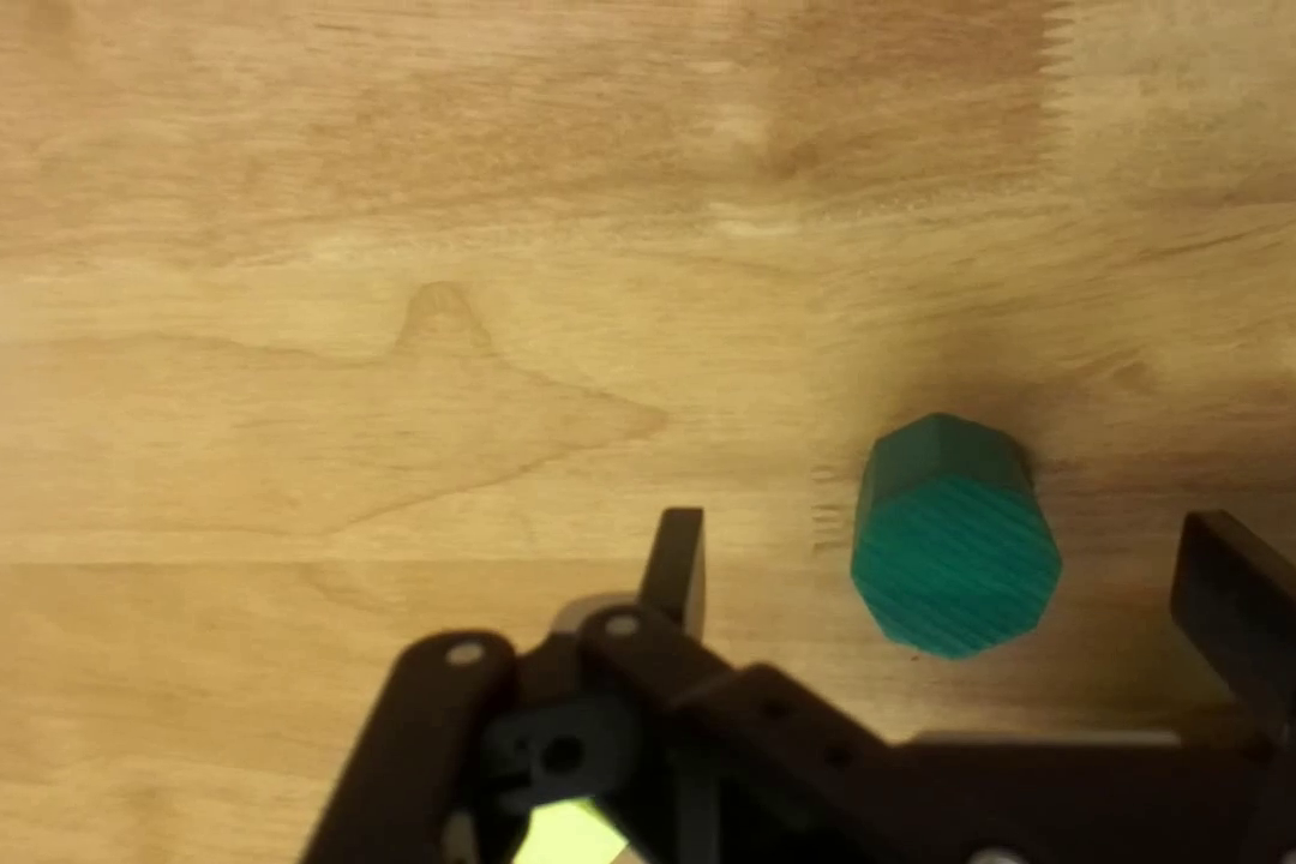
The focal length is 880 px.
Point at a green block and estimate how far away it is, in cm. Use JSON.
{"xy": [955, 569], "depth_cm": 16.6}
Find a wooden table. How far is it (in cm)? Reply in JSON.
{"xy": [361, 241], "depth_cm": 20.2}
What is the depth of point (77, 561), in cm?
24.3
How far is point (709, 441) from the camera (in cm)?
20.6
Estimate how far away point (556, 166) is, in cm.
19.0
